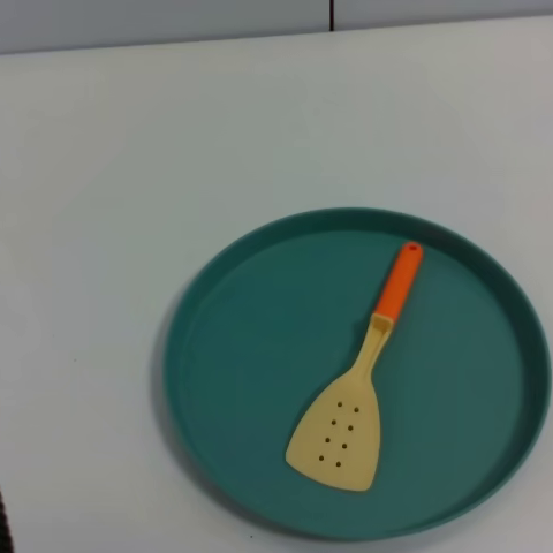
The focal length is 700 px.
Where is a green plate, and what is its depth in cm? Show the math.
Position in the image: (269, 325)
Edge pixels: (165, 373), (550, 373)
Size in the image = 550 - 165 = 385 px
Actual size ~ 22.3 cm
Distance = focal length * actual size / size in the image = 700 * 22.3 / 385 = 40.5 cm
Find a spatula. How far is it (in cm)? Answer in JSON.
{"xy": [333, 449], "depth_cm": 38.6}
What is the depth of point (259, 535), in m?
0.363
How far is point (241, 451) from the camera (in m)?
0.391
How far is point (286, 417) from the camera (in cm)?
40.3
